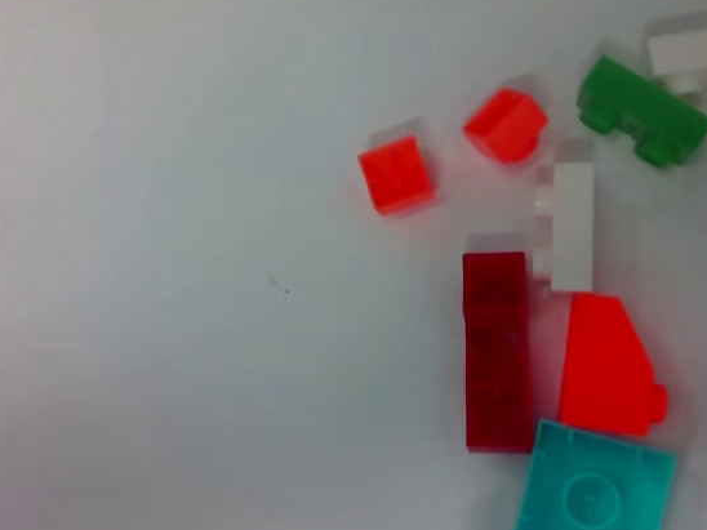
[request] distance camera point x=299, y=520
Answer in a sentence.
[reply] From where the picture was taken, point x=299, y=520 is about 0.204 meters away.
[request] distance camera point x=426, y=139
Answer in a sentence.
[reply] From where the picture was taken, point x=426, y=139 is about 0.210 meters away.
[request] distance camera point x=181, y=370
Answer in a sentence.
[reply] From where the picture was taken, point x=181, y=370 is about 0.214 meters away.
